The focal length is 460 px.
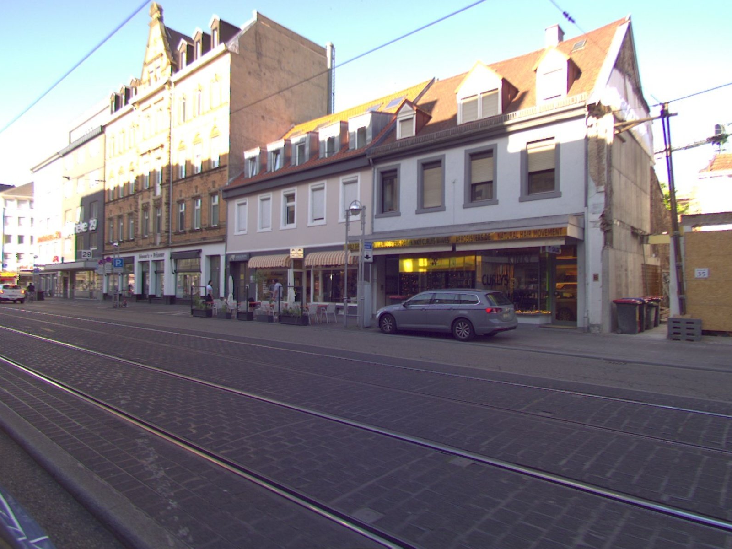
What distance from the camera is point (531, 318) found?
52.7 feet

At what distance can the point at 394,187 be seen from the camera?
2199 centimetres

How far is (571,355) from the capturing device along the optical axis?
1093 centimetres

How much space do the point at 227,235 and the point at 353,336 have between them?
1732 centimetres

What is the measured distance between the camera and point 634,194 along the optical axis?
17318 millimetres

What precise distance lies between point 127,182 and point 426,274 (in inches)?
1259

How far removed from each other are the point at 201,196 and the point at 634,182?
25.6 meters

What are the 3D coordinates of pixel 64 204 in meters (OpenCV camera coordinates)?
(-33.72, -7.63, 50.85)

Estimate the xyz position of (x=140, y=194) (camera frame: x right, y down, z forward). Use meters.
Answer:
(-18.45, -6.35, 37.29)

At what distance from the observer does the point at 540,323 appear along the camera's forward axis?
1585 centimetres

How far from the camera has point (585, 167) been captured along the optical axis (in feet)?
49.1

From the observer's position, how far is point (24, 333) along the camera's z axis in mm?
13824

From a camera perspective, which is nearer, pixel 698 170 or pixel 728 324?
pixel 728 324

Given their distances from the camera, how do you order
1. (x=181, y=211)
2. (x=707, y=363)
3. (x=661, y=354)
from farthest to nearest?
(x=181, y=211) → (x=661, y=354) → (x=707, y=363)

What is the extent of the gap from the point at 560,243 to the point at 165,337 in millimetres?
11808

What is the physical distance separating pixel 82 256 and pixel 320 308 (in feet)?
112

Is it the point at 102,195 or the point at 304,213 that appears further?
the point at 102,195

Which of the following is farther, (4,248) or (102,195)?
(4,248)

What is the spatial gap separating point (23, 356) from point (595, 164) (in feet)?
53.3

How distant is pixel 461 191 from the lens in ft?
58.9

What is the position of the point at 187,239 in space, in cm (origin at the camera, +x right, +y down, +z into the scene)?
(-1273, -243, 3246)

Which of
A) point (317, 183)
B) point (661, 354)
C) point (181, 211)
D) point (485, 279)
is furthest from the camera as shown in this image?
point (181, 211)

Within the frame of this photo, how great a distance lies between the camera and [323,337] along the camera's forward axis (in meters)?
14.1
